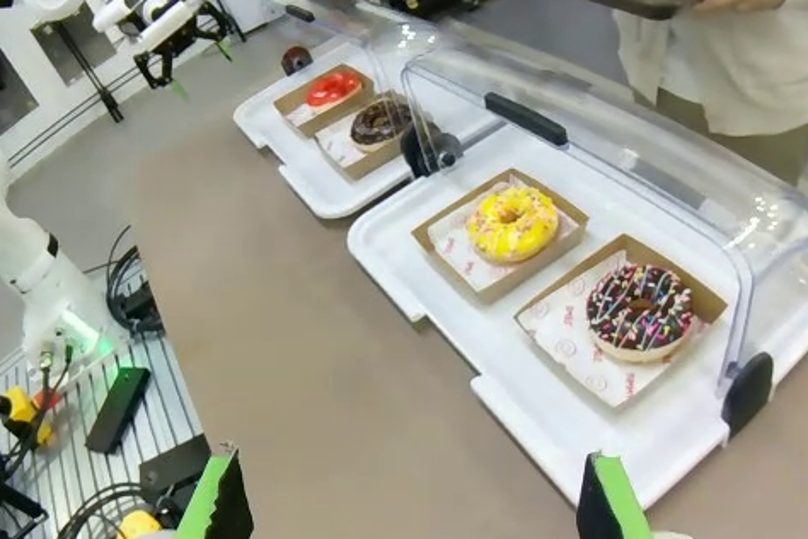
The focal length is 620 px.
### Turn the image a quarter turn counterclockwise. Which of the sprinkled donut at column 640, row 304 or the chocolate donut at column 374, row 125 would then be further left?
the chocolate donut

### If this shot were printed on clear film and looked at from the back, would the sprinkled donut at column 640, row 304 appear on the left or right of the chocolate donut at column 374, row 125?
left

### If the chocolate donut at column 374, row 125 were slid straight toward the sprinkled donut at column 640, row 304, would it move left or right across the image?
right

